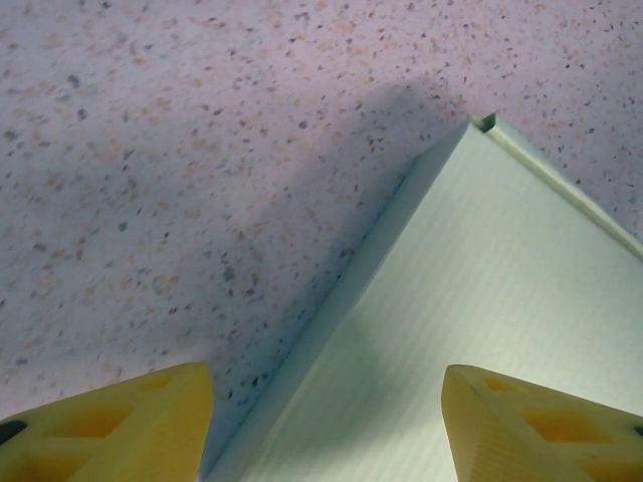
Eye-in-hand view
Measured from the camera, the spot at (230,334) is 0.14 meters away.
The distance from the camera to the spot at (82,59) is 0.13 meters.
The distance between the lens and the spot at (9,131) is 0.13 meters.
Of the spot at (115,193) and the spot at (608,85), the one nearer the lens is the spot at (115,193).
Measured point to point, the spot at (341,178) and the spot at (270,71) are 0.05 meters apart.
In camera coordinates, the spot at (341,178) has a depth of 0.15 meters.
